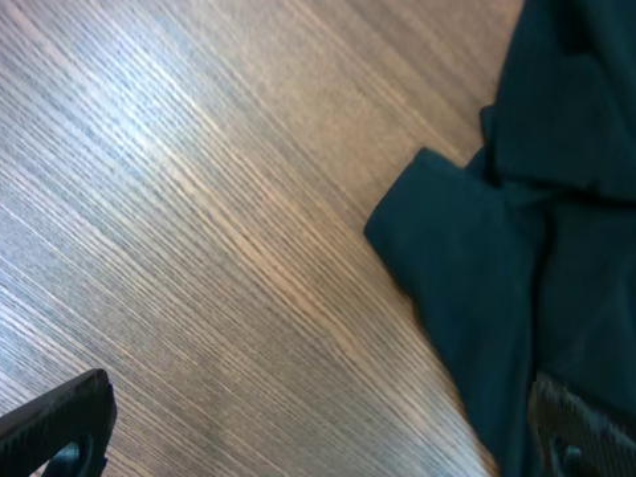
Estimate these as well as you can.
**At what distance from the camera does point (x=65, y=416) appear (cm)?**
7.9 cm

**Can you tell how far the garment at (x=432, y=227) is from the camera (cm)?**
21.6 cm

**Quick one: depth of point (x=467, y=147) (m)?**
0.220 m

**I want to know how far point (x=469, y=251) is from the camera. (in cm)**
22.0 cm

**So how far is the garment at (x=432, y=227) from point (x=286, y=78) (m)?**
0.101 m

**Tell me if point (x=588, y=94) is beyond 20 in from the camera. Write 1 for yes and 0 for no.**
0

